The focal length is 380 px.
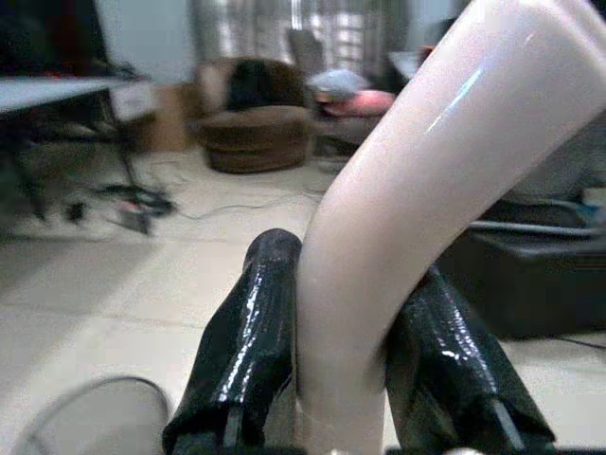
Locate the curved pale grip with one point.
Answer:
(425, 160)

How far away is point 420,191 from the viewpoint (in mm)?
60

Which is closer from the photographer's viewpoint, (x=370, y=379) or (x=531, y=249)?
(x=370, y=379)

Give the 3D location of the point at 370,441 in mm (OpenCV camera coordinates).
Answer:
(15, 49, 85)

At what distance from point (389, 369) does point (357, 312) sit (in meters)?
0.01

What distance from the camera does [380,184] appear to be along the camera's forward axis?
2.47 inches

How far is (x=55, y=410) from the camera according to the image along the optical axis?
729 millimetres

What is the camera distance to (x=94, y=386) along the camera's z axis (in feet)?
2.55

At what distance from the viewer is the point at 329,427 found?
80 millimetres

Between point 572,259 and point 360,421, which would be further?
point 572,259

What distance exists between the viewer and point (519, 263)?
3.122ft

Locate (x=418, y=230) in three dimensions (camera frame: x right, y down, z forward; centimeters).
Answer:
(1.9, 0.1, 6.3)

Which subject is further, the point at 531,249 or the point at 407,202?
the point at 531,249

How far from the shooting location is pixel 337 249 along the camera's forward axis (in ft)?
0.22

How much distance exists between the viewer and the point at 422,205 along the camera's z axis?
0.199 feet

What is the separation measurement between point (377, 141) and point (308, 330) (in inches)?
1.46

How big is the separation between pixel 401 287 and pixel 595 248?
1140 millimetres

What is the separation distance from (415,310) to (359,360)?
0.02 m
